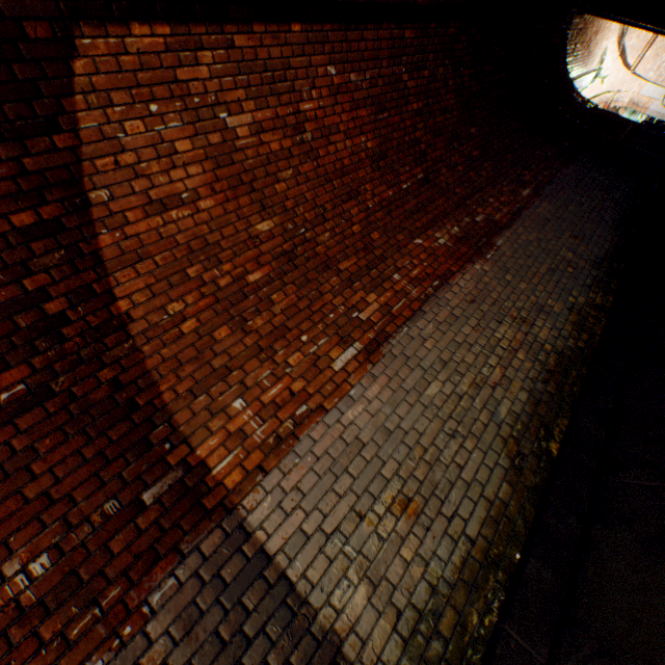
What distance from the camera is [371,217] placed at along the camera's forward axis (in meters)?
4.04

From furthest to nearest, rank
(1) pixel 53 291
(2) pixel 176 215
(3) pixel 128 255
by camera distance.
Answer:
1. (2) pixel 176 215
2. (3) pixel 128 255
3. (1) pixel 53 291

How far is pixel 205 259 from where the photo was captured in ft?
9.34

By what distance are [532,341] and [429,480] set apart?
2021 millimetres

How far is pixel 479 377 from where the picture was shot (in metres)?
3.06

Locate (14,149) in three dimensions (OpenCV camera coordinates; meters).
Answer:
(-1.98, -1.14, 2.06)

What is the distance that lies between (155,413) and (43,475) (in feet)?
2.11

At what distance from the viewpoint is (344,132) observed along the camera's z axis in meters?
4.00

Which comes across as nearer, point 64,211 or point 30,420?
point 30,420

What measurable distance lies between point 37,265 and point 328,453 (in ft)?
7.62

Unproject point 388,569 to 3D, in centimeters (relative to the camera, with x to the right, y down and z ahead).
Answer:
(34, 144, 202)

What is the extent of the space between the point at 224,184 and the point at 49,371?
2.01 meters

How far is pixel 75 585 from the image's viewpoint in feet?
5.65

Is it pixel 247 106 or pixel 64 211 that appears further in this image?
pixel 247 106

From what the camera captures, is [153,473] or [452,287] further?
[452,287]

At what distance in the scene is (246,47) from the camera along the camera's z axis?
295cm

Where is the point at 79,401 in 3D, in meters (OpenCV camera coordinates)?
(-1.63, 0.45, 2.15)

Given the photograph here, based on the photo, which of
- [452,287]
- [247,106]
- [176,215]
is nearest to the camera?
[176,215]

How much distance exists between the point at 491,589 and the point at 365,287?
2.58m

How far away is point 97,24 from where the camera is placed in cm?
217

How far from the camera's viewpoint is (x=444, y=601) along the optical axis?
77.6 inches

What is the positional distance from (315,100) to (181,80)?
1522 mm

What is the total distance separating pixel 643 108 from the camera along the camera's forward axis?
55.0 ft
